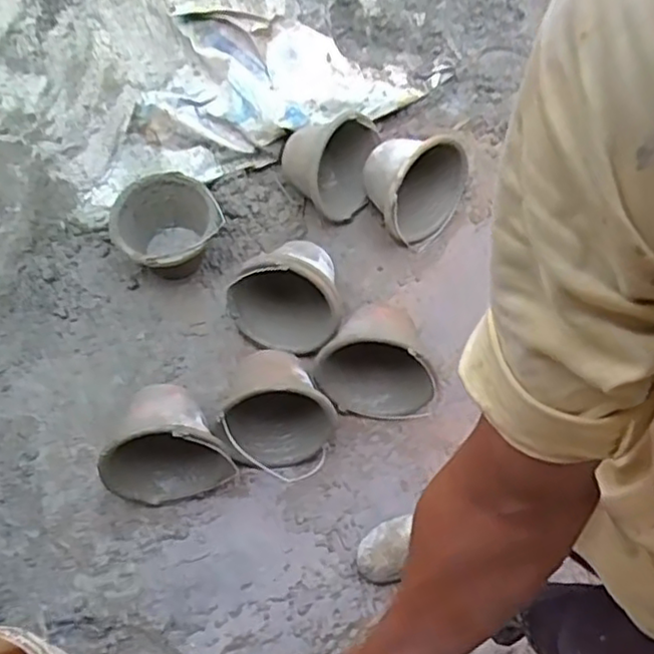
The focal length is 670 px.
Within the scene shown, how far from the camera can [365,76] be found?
71.82 inches

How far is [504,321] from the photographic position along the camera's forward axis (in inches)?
11.73

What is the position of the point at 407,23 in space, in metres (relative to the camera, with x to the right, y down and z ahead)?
(0.207, -0.799, 1.892)

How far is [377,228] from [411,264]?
13.2 cm

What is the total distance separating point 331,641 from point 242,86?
1.307 metres

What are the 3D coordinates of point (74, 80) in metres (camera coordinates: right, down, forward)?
(-0.711, -0.690, 1.891)

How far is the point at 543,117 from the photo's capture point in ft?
0.779

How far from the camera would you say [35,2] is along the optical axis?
6.386ft

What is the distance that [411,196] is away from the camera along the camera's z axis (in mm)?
1592

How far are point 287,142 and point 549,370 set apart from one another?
148.0 cm

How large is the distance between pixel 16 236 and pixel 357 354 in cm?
85.4

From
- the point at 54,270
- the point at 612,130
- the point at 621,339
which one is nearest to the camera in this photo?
the point at 612,130

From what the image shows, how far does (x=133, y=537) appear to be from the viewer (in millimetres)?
1339

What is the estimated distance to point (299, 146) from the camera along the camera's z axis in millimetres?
1666

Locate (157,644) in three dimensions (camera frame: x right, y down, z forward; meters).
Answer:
(-0.328, 0.619, 1.242)

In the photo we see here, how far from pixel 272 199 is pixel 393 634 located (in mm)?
1350

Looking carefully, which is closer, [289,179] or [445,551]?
[445,551]

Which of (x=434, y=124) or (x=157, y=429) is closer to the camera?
(x=157, y=429)

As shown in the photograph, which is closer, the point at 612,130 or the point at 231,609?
the point at 612,130

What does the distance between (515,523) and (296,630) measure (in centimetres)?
100.5

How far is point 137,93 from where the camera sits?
68.60 inches

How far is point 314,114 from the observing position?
1.740 meters

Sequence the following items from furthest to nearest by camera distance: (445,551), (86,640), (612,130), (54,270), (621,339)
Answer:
(54,270) → (86,640) → (445,551) → (621,339) → (612,130)
